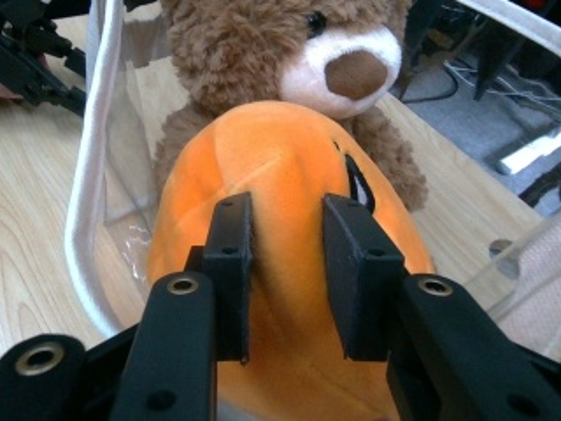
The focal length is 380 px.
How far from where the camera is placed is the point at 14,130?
34.7cm

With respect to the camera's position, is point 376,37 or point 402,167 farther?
point 402,167

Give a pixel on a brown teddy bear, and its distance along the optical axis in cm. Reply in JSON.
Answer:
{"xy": [263, 53], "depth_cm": 16.3}

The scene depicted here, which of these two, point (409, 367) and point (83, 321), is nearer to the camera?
point (409, 367)

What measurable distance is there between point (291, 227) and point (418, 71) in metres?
1.772

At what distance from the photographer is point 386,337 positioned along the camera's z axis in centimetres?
8.0

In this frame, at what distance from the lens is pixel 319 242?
10.5cm

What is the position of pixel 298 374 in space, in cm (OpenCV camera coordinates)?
(0.5, 4.3, 10.0)

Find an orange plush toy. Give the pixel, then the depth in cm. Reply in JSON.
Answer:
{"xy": [290, 165], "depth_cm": 10.9}

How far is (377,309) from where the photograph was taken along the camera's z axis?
0.260 feet

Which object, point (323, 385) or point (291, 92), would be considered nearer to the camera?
point (323, 385)

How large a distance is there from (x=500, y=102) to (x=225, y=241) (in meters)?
2.003

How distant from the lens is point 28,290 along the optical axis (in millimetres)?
263

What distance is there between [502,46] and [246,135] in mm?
1700

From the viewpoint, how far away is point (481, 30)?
175.4cm

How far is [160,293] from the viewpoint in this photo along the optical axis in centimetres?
6.6

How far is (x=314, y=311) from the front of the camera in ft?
0.320

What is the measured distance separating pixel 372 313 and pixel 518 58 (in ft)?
7.318

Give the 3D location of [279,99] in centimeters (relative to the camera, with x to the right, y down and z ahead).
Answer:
(-0.1, -5.1, 17.5)
